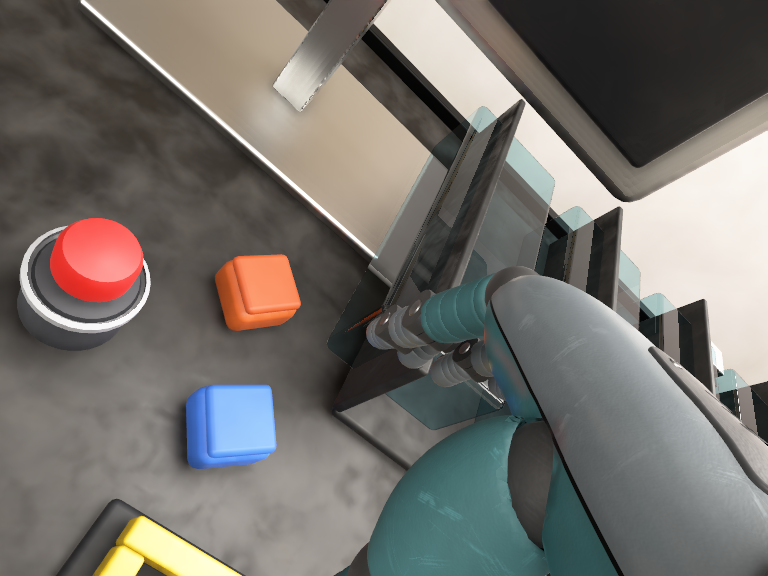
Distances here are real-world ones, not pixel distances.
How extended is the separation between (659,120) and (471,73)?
1.640 meters

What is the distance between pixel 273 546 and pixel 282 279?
20.4 cm

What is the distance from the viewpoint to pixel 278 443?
430 mm

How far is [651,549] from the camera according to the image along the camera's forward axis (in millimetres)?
69

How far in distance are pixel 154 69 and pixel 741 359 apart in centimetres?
269.8

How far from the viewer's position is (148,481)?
363 mm

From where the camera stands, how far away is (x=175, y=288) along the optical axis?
430 mm

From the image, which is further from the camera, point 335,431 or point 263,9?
point 263,9

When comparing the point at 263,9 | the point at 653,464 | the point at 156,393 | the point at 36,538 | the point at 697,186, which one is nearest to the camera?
the point at 653,464

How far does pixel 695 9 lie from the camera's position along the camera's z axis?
0.382 meters

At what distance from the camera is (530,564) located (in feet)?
0.301

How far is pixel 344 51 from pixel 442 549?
50.2cm

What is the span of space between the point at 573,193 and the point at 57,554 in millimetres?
2119

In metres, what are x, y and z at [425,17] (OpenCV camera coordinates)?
(0.145, -0.946, 1.868)

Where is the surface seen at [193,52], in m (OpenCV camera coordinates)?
(-0.186, -0.230, 0.522)

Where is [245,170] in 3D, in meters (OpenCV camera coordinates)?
(-0.135, -0.115, 0.522)

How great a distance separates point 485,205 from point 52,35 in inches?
16.02

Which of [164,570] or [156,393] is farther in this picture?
[156,393]

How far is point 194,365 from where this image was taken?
1.358 ft

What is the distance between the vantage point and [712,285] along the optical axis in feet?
7.226

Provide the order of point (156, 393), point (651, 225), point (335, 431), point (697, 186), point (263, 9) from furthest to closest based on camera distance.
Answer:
point (651, 225) > point (697, 186) > point (263, 9) > point (335, 431) > point (156, 393)

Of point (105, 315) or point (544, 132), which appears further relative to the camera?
point (544, 132)

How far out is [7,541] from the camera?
1.007 feet
